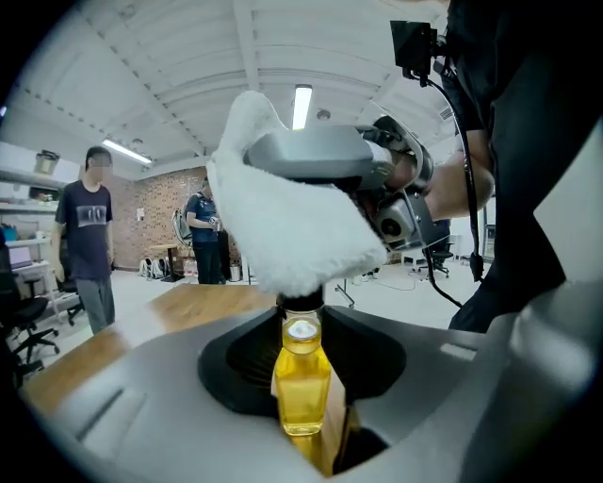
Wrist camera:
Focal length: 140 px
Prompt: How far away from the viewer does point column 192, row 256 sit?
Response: approximately 2.28 meters

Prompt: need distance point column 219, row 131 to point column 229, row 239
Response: approximately 2.22 meters

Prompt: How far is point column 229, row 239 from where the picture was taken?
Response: approximately 2.80 meters

